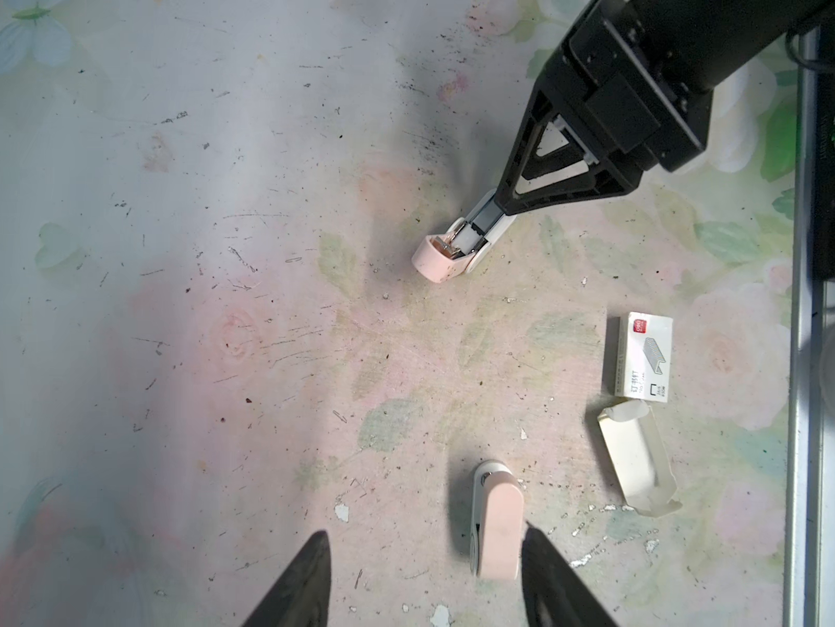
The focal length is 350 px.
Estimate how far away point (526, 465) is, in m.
0.248
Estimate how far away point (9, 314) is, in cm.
25.9
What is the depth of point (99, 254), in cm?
26.3
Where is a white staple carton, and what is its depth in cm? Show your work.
Location: (644, 338)
Opposite edges: (618, 354), (671, 359)
Span in pixels = sqrt((671 - 618)^2 + (359 - 354)^2) = 53 px
True span ≈ 3.5 cm
Depth = focal length * true span / span in pixels = 350 * 3.5 / 53 = 23.1 cm
